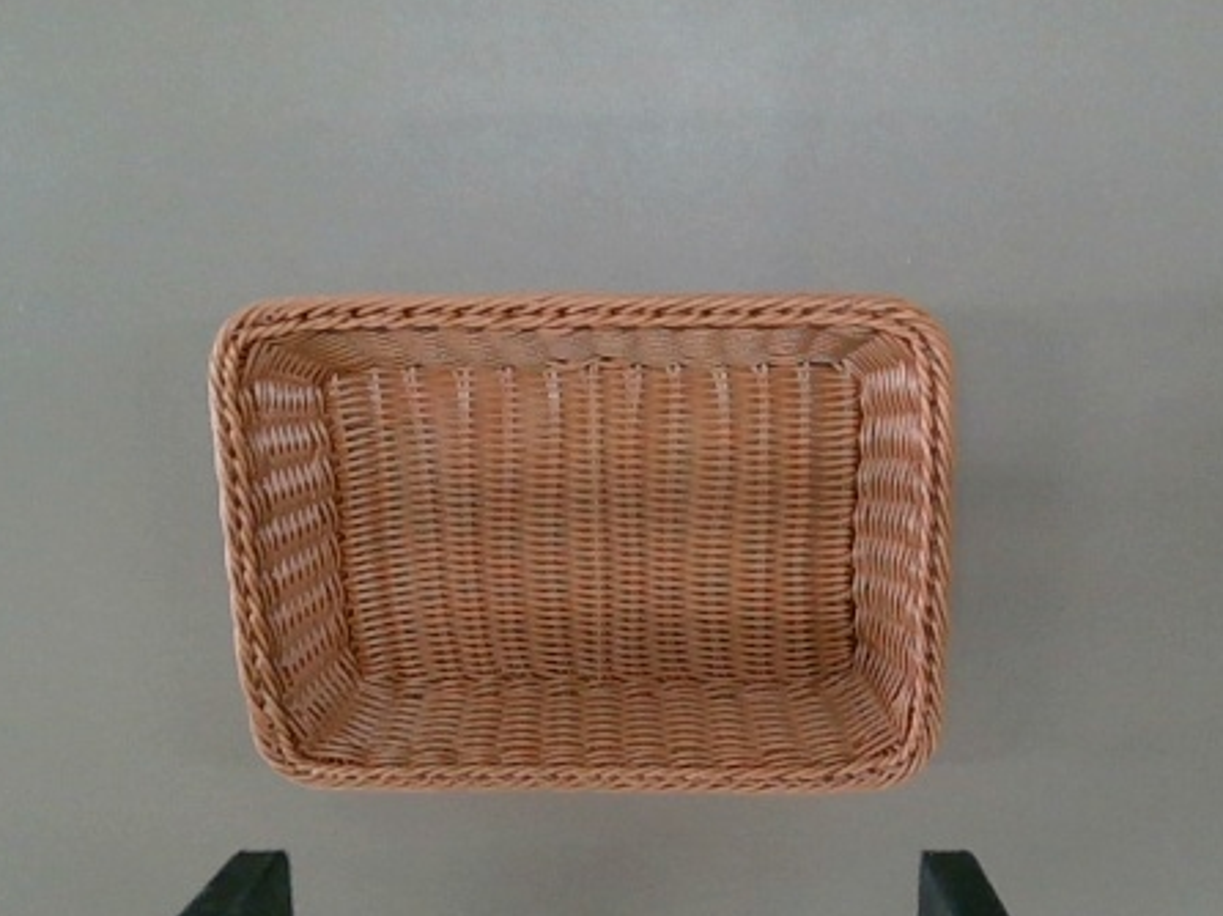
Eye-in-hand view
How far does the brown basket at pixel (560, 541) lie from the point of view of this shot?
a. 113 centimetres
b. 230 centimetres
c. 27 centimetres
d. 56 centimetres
d
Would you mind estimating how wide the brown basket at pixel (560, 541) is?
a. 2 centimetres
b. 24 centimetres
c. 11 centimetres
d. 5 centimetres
b
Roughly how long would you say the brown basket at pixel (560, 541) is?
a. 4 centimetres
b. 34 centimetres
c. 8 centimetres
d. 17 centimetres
b
